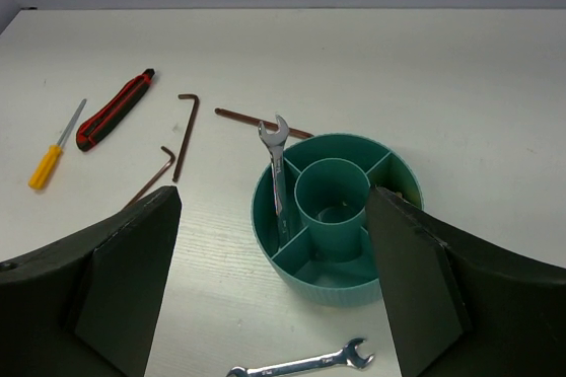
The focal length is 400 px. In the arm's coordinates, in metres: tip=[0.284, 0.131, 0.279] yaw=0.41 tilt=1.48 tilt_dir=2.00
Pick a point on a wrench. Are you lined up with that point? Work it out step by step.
Wrench: pixel (347, 358)
Spot straight below the gripper: (332, 333)
Offset right in the picture ~ 0.011 m
Offset up in the picture ~ -0.021 m
Picture right, in the arm's axes = (cos(yaw), sin(yaw)) = (cos(0.41), sin(0.41)) = (0.917, 0.399)
Picture up, in the arm's axes = (-sin(yaw), cos(yaw)) = (-0.399, 0.917)
Move = offset right * picture right + offset up * picture up = 0.011 * (0.917, 0.399) + (-0.021) * (-0.399, 0.917) = (0.018, -0.015) m
Goal = tip + move = (0.284, 0.131) + (0.018, -0.015) = (0.302, 0.116) m
Distance to move = sqrt(0.018**2 + (-0.015)**2) = 0.023 m
Lined up (within 0.02 m)? 0.023 >= 0.02, so no
